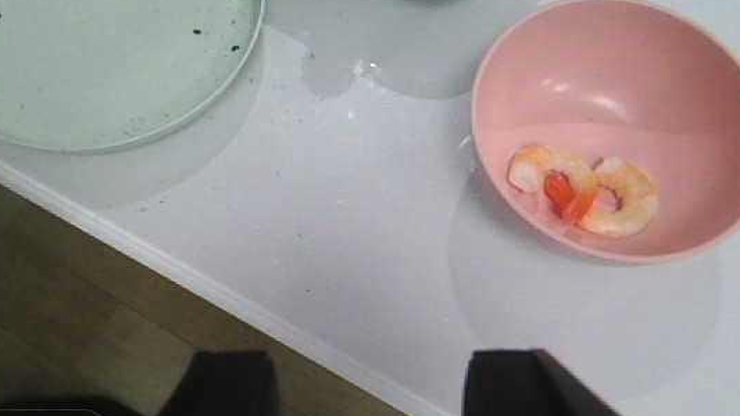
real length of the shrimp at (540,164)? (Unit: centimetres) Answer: Roughly 4.4 cm.
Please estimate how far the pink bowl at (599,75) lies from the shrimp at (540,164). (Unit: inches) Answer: Roughly 2.4 in.
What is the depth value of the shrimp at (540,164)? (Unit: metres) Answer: Roughly 0.343 m.
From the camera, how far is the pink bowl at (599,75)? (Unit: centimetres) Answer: Roughly 35.7 cm.
